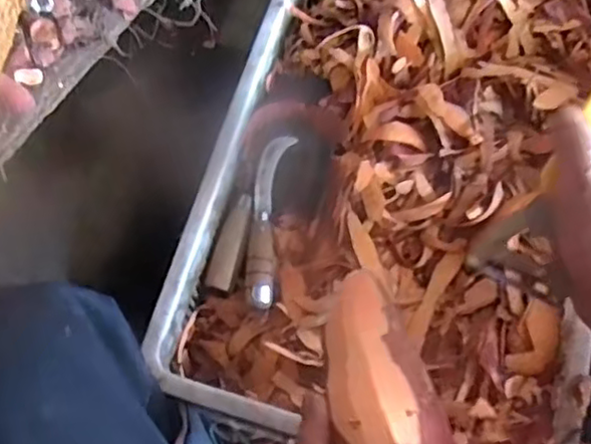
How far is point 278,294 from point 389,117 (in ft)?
0.665

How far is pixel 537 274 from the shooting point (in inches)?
16.30

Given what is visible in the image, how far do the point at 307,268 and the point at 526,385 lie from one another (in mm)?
221

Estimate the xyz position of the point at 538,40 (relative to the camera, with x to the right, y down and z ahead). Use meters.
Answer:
(0.236, -0.177, 0.677)

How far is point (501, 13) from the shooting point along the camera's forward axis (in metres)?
0.673

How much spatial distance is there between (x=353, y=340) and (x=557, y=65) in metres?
0.416

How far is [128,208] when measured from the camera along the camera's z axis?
3.187 feet

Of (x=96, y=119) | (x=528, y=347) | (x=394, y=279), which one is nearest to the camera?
(x=528, y=347)

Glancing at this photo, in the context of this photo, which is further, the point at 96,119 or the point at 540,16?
the point at 96,119

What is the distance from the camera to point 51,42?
0.604 metres

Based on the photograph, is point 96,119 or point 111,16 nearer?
point 111,16

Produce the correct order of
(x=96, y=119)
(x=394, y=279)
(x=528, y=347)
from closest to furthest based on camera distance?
(x=528, y=347) < (x=394, y=279) < (x=96, y=119)

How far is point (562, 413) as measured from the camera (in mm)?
556

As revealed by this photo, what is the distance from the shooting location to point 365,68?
2.235ft

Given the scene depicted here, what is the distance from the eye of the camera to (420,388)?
382mm

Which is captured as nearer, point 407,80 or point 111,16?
point 111,16

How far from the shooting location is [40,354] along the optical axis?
32.3 cm

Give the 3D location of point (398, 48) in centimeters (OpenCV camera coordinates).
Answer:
(10.5, -17.6, 69.8)

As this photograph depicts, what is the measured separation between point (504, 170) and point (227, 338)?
0.321 m

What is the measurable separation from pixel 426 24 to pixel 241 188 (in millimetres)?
246

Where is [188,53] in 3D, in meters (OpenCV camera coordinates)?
(-0.163, -0.255, 1.033)

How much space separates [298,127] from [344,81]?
6.8cm

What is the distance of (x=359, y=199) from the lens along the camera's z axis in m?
0.659
